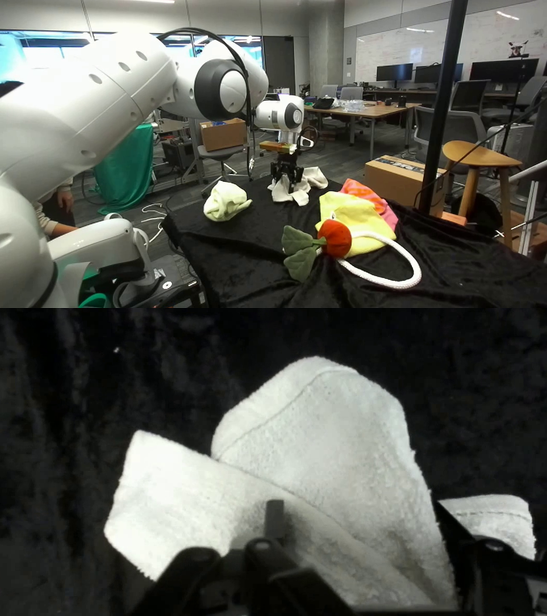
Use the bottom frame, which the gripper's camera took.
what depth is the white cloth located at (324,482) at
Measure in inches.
5.6 inches

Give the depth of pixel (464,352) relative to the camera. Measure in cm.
18.0 centimeters

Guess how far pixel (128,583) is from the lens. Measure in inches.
7.4 inches

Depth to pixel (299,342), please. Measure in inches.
7.3 inches

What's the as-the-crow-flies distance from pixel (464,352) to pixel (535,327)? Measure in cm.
3.4 centimeters

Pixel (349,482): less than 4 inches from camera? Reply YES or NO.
NO

